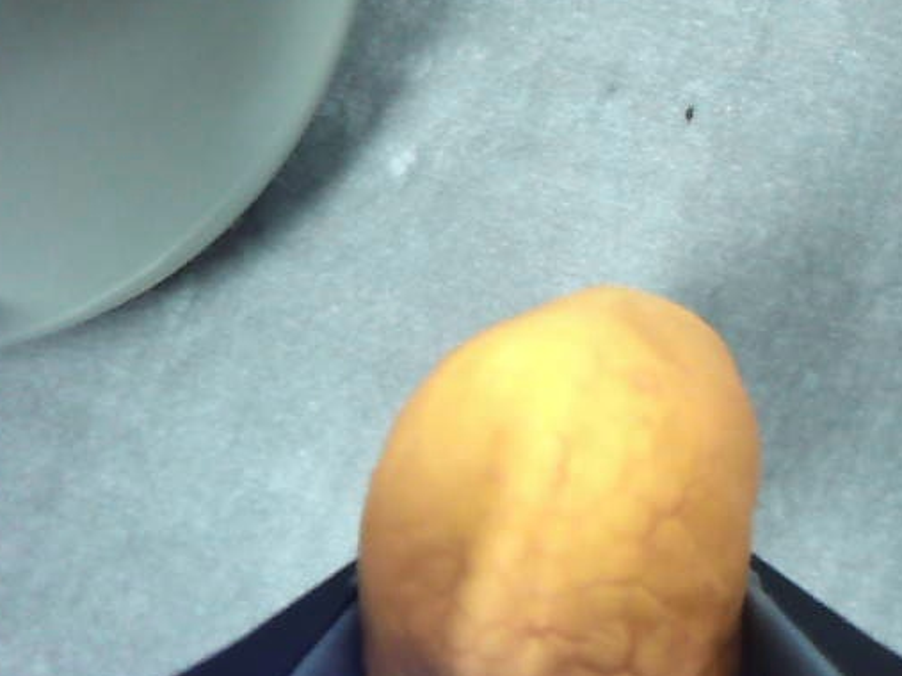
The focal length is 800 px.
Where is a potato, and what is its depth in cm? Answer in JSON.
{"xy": [561, 559], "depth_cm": 8.5}
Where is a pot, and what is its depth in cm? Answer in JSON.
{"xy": [116, 132], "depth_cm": 17.3}
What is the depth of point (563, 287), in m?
0.238
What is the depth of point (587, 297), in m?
0.110
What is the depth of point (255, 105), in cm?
19.8
